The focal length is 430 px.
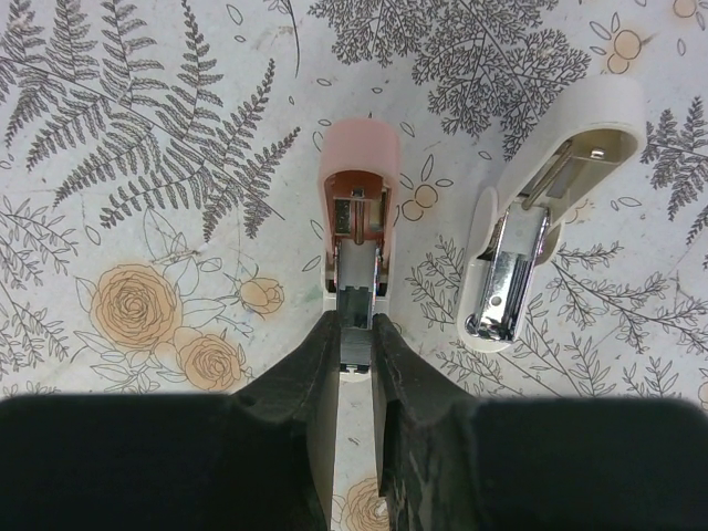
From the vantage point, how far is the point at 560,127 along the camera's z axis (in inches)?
4.36

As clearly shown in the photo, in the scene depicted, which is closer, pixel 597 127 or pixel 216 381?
pixel 597 127

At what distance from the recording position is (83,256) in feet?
0.61

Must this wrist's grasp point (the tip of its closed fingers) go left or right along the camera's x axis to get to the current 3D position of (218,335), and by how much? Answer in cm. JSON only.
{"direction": "left", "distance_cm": 6.1}

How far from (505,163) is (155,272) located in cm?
15.4

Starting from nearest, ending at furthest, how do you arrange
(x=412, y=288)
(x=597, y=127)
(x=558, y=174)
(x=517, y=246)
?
(x=597, y=127), (x=558, y=174), (x=517, y=246), (x=412, y=288)

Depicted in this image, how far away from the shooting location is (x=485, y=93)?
0.559ft

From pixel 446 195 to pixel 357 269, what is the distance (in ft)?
0.16

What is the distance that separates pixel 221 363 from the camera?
0.19 metres

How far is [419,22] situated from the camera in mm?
167

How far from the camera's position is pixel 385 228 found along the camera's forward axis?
0.14m

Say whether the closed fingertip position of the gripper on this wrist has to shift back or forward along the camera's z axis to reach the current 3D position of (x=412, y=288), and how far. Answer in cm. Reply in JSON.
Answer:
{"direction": "forward", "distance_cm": 3.4}

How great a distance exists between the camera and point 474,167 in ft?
0.57

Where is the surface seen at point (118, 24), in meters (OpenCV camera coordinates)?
(-0.096, -0.098, 0.171)

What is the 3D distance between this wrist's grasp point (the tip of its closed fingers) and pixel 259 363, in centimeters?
6.4

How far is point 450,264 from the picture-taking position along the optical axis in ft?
0.59

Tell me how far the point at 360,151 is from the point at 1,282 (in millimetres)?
182

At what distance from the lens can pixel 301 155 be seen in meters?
0.18

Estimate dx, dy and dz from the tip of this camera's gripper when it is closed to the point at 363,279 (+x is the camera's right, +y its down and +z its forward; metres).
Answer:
(0.003, -0.015, 0.015)

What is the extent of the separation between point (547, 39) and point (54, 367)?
9.94 inches

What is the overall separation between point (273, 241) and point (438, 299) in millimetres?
74

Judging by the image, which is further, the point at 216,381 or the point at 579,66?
the point at 216,381

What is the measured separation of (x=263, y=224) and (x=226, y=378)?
0.07 m

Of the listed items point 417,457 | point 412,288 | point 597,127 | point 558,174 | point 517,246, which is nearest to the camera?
point 417,457

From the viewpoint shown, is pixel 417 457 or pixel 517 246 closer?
pixel 417 457

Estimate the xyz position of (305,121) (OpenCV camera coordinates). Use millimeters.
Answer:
(-21, -60, 174)

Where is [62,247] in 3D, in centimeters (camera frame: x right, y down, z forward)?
(-12.8, -1.0, 18.6)
